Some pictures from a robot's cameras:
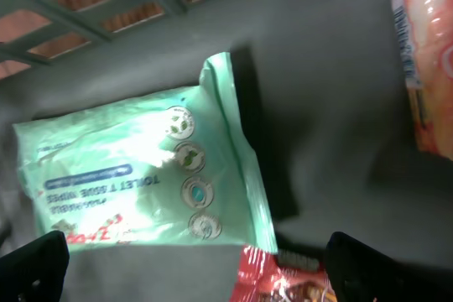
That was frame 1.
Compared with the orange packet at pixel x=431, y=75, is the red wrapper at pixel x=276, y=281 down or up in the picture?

Down

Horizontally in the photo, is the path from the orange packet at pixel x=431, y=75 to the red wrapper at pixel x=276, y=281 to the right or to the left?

Left

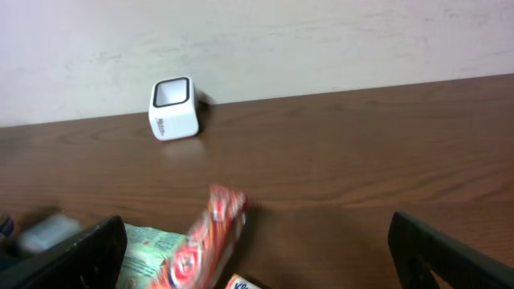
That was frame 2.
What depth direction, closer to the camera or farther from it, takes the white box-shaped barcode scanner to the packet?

Closer

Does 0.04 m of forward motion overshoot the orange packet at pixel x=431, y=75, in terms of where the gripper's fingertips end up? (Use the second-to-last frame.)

Yes

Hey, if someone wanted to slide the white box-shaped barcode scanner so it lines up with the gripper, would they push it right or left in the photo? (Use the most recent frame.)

Right

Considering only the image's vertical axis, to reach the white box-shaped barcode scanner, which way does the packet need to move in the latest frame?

Up

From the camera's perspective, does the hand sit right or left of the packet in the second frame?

Right

